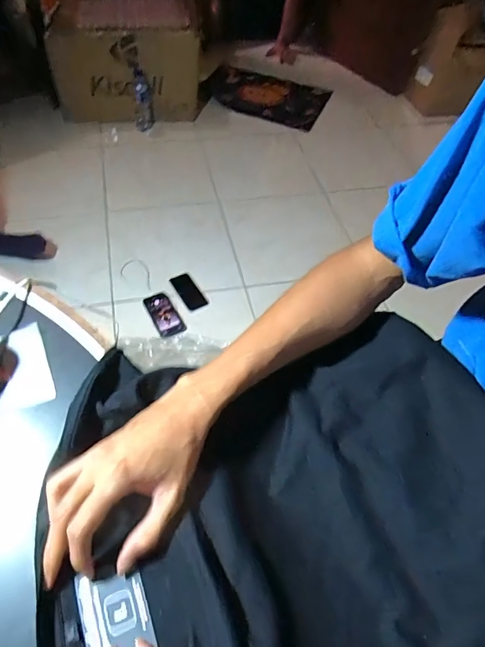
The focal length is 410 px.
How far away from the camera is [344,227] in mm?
1489

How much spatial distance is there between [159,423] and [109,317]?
2.748 ft

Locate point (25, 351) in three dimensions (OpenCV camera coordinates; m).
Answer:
(-0.239, 0.029, 0.415)

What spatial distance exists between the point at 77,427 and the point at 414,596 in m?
0.32

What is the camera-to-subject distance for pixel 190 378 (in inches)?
15.03

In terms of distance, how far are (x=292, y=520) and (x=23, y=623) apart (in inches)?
9.49

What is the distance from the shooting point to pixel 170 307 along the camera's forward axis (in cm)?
114.9

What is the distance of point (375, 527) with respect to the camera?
1.269ft

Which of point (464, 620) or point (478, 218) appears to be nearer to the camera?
point (478, 218)

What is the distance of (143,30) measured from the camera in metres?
1.42

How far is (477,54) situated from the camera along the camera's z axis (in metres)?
1.82

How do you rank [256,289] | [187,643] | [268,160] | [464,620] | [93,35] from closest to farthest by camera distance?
[187,643] < [464,620] < [256,289] < [93,35] < [268,160]

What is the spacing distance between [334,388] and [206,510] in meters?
0.17

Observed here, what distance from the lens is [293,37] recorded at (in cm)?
215.4

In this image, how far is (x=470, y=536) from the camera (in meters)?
0.36

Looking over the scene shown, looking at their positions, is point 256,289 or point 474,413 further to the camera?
point 256,289

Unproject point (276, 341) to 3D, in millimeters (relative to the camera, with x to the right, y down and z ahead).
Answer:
(28, 17, 403)

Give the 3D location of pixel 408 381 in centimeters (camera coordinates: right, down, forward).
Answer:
(15.3, 5.5, 41.4)

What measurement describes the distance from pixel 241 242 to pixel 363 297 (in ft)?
3.10

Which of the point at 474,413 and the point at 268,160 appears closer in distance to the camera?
the point at 474,413

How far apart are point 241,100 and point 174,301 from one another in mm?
1138

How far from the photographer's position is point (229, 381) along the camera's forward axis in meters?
0.37

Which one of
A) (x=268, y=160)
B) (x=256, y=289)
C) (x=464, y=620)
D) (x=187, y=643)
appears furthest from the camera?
(x=268, y=160)
